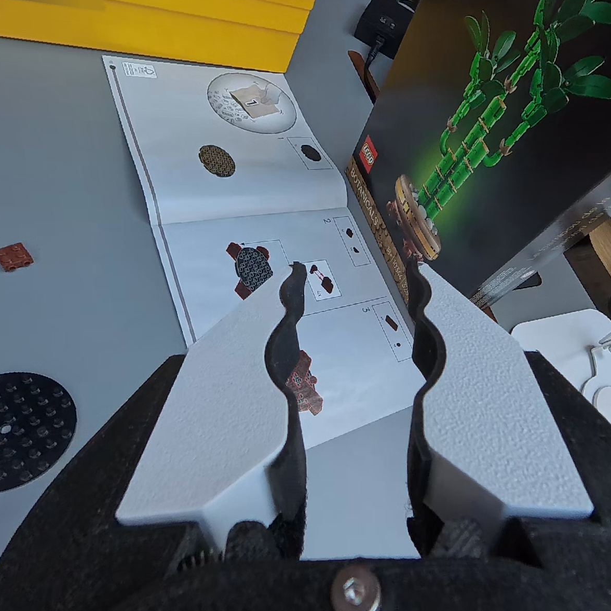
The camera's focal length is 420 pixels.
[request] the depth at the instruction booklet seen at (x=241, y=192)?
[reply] 0.365 metres
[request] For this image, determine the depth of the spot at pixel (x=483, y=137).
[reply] 0.252 metres
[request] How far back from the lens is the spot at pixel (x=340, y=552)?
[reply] 0.263 metres
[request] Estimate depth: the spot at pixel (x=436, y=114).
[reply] 0.287 metres
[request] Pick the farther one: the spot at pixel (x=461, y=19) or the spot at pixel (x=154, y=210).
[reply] The spot at pixel (x=154, y=210)
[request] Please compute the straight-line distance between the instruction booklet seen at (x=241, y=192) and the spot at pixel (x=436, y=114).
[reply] 0.170 metres
